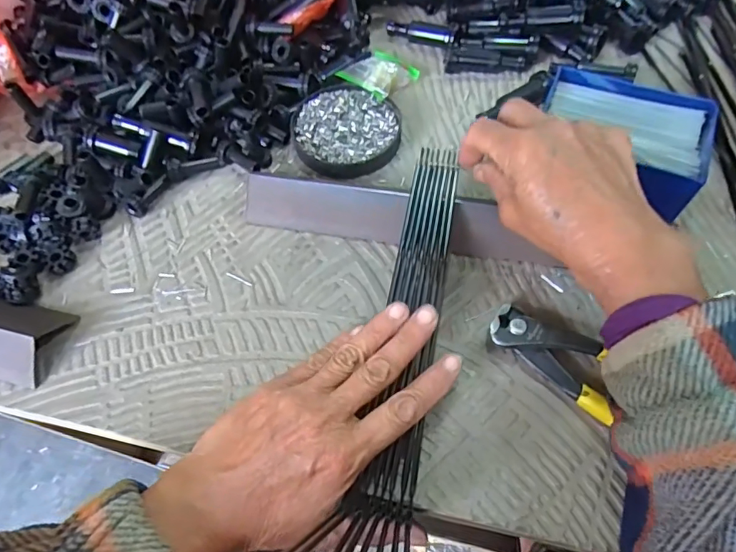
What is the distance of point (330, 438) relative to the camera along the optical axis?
25.0 centimetres

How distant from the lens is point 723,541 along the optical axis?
0.200 metres

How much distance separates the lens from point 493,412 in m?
0.285

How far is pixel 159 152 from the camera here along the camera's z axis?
37.3cm

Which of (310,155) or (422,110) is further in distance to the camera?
(422,110)

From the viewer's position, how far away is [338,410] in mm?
259

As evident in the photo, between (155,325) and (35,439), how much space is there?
1.055m

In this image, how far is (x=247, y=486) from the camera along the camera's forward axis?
242 millimetres

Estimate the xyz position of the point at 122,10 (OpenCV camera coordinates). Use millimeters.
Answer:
(-195, -211, 397)

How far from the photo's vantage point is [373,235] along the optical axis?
1.157ft

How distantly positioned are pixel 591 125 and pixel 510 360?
0.464 ft

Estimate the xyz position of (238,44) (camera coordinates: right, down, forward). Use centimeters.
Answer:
(-10.4, -18.7, 40.2)

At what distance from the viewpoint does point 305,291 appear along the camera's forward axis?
0.329 meters

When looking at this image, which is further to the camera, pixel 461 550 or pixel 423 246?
pixel 461 550

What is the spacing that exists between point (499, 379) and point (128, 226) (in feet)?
0.909

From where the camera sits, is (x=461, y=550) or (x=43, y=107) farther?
(x=461, y=550)

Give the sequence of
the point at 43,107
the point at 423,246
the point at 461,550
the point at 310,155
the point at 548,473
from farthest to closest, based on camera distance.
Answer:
1. the point at 461,550
2. the point at 43,107
3. the point at 310,155
4. the point at 423,246
5. the point at 548,473

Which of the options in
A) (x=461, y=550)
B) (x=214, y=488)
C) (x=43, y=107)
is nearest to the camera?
(x=214, y=488)

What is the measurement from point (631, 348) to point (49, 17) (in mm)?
477

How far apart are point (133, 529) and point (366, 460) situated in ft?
0.359

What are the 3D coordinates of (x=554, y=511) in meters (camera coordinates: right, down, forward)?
(0.097, 0.122, 0.259)

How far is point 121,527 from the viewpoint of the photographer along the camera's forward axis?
219mm
